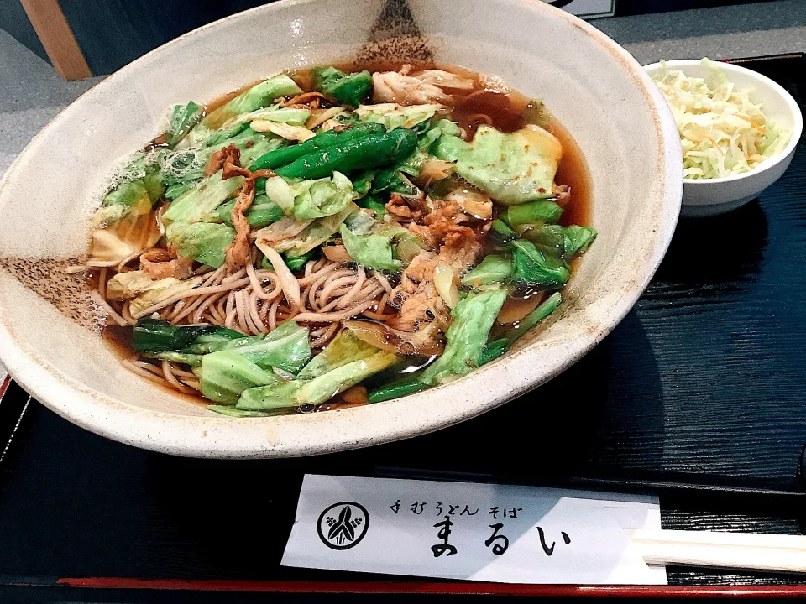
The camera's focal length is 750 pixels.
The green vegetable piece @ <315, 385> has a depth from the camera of 25.0 cm.
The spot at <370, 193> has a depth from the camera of 30.5 cm.
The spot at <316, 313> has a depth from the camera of 28.0 cm.
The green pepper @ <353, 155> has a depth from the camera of 29.8 cm.
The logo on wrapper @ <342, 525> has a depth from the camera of 24.8 cm.
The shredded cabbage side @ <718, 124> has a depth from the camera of 31.5 cm.
